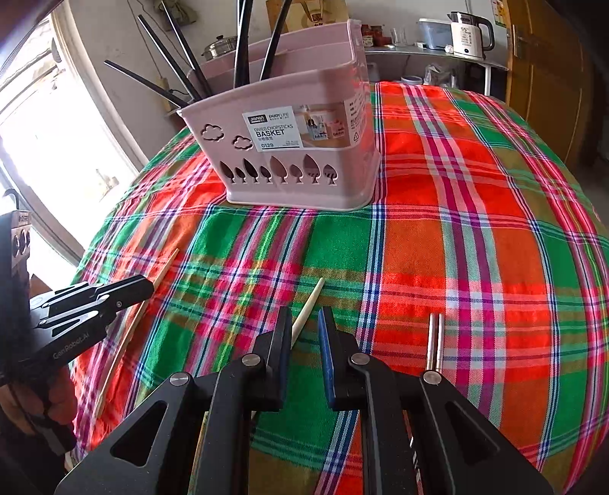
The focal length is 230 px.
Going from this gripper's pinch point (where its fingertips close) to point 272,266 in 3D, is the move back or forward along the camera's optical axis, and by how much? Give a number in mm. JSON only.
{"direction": "forward", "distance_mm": 35}

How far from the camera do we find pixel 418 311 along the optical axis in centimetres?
12.1

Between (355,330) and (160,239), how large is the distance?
0.220 metres

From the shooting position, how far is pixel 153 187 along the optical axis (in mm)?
316

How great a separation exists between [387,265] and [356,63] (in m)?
0.131

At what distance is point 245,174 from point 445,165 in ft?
0.616

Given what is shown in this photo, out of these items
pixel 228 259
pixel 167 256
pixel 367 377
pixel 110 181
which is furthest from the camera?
pixel 110 181

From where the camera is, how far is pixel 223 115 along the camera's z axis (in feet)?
0.465

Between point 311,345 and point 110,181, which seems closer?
point 311,345

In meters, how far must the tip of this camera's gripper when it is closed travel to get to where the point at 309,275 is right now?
0.035

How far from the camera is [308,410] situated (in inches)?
4.17

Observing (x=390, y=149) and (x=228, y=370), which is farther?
(x=390, y=149)

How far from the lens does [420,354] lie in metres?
0.107

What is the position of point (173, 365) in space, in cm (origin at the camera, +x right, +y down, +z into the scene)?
(-9.4, 8.0, 13.8)

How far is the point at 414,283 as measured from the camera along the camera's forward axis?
131 mm

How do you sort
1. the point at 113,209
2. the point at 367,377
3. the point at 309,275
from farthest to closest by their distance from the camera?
1. the point at 113,209
2. the point at 309,275
3. the point at 367,377

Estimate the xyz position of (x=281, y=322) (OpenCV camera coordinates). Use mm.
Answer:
(-9, 30, 103)

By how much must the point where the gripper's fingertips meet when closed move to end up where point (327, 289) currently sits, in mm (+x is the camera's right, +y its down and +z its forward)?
(14, -15, 17)

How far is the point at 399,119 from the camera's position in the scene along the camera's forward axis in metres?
0.254

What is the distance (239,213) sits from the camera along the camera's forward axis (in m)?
0.207

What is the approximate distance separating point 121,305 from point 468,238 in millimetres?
265

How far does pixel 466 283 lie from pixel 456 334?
34 mm

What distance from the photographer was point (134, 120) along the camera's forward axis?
0.878 meters

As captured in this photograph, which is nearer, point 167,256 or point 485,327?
point 485,327

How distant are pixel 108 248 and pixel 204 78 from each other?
10.64 inches

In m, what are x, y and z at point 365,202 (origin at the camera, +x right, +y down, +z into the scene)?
(0.050, -0.042, 0.179)

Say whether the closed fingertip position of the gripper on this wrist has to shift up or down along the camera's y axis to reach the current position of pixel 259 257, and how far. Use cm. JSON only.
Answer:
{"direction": "up", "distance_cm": 3.5}
